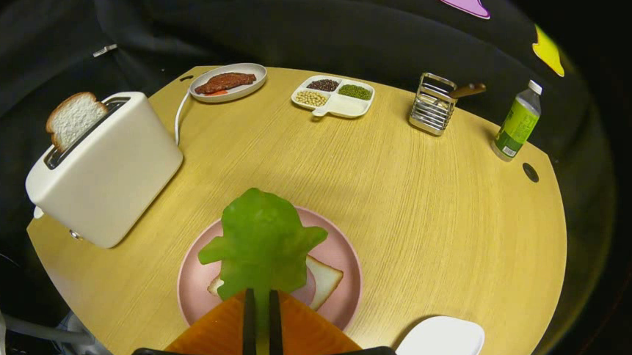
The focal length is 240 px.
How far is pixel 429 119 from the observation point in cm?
41.3

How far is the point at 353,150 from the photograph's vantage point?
38.8cm

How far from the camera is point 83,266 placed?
227 millimetres

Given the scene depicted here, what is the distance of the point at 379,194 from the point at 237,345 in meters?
0.289

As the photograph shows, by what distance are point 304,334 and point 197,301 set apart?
18.7cm

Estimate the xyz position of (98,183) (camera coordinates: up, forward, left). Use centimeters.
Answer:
(0.1, 20.6, 26.1)

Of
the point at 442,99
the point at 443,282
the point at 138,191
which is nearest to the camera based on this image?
the point at 443,282

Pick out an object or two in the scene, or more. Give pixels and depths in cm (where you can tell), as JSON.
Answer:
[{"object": "toaster", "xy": [111, 174], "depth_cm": 22.3}, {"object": "leafy greens", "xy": [263, 238]}, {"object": "pink plate", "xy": [349, 293], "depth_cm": 22.6}, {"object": "bread", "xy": [323, 279], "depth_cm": 21.5}]

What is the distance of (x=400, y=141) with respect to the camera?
1.334 ft

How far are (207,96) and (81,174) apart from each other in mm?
368

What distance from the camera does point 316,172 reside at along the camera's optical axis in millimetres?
356

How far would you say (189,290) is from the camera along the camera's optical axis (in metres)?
0.211

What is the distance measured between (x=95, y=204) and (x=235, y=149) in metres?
0.249

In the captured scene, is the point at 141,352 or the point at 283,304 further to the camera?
the point at 283,304

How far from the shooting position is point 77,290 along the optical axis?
19.5 cm

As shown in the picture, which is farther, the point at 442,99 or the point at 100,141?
the point at 442,99

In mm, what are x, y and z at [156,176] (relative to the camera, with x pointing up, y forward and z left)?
(7, 302, 234)

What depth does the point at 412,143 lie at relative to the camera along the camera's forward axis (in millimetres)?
404
